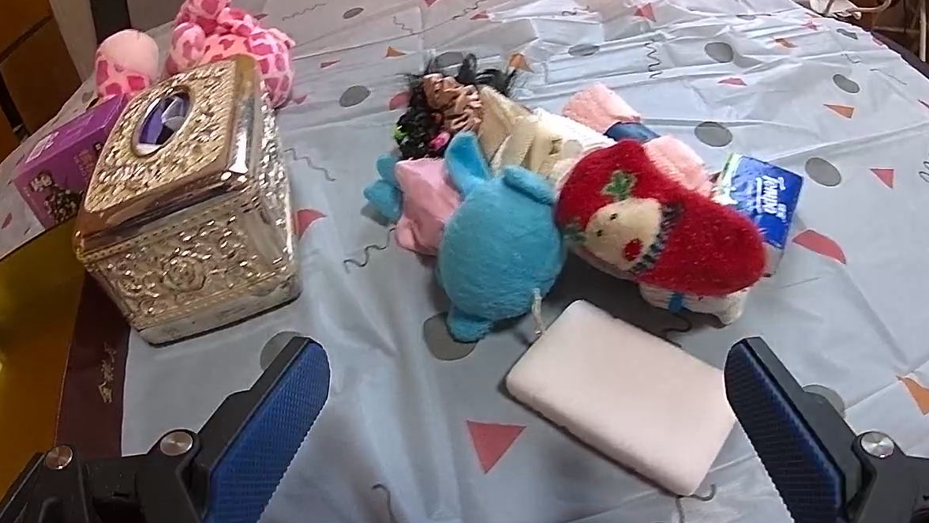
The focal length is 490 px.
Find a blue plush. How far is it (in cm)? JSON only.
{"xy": [495, 246], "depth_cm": 21.9}
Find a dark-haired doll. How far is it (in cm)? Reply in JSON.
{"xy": [451, 103], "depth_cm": 29.5}
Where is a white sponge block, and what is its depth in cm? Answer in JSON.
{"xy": [621, 396], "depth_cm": 19.4}
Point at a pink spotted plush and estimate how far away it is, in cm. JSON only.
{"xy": [230, 40], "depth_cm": 36.1}
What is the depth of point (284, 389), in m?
0.087
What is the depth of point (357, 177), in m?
0.344
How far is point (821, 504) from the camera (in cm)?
5.8
